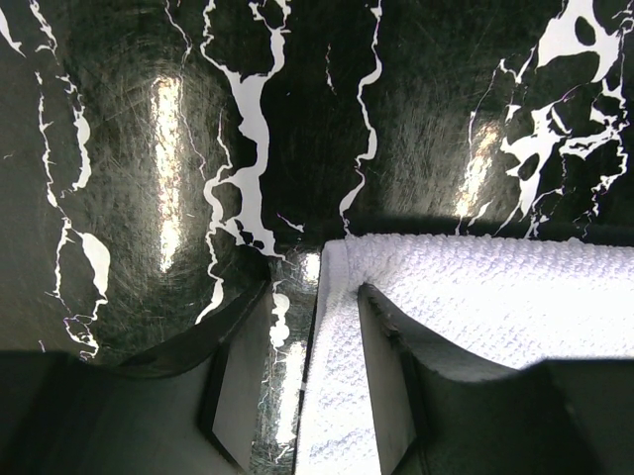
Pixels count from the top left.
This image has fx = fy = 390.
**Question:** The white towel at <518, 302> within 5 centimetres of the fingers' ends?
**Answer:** No

